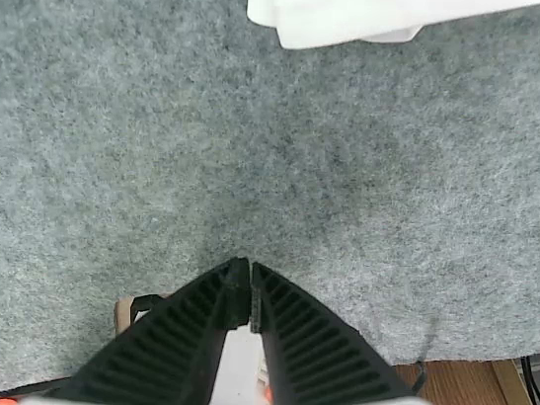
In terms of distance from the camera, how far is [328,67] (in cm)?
16.6

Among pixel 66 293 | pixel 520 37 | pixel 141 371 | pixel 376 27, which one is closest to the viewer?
pixel 141 371

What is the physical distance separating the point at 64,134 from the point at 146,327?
12.5cm

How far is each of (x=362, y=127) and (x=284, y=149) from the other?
33mm

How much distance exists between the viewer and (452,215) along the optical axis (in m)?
0.196

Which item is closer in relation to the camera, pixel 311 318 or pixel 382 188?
pixel 311 318

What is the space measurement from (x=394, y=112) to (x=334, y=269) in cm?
8.4

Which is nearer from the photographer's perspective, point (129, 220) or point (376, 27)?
point (376, 27)

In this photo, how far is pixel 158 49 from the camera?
16.8 centimetres

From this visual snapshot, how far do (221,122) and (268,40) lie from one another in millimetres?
38

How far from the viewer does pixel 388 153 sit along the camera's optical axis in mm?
182

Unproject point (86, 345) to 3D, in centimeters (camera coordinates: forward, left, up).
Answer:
(27.0, 11.0, -8.5)

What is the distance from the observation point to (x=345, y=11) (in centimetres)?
12.9

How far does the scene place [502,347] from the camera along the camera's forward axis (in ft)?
0.774

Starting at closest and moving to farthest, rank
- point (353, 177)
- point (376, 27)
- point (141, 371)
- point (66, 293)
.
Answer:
point (141, 371)
point (376, 27)
point (353, 177)
point (66, 293)

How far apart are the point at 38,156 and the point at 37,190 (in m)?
0.019

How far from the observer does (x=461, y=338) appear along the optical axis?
9.28 inches

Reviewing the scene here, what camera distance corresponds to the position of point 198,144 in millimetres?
188

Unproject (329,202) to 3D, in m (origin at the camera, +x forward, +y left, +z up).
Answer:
(0.198, -0.027, 0.000)

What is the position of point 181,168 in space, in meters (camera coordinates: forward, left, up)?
(0.194, 0.039, 0.015)

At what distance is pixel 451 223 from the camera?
0.198m

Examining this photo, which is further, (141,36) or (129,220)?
(129,220)

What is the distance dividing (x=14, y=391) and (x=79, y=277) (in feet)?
0.409
